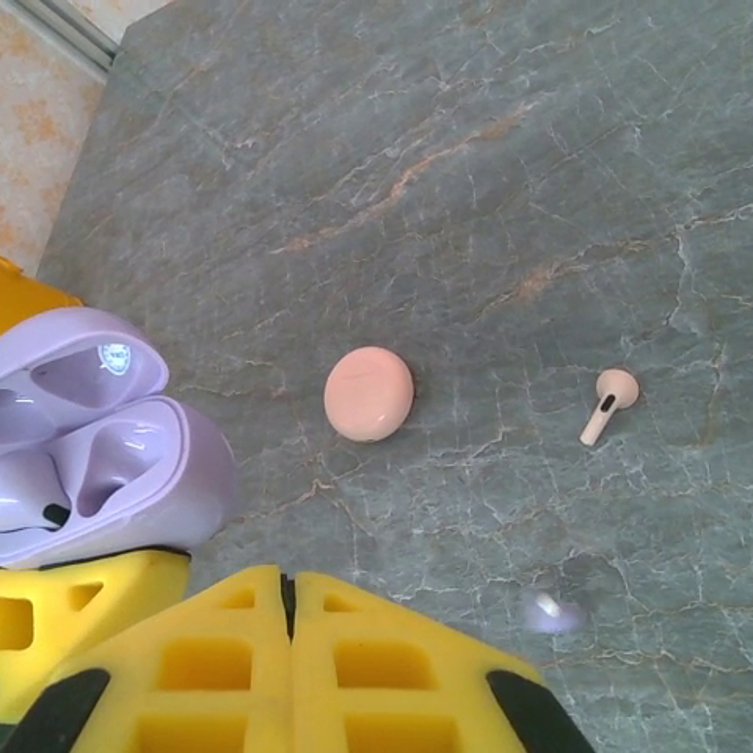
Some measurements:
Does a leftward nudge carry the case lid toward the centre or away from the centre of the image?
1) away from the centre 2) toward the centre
1

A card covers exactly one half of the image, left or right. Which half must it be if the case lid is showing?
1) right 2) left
1

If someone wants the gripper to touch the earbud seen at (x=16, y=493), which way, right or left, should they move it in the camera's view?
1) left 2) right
1

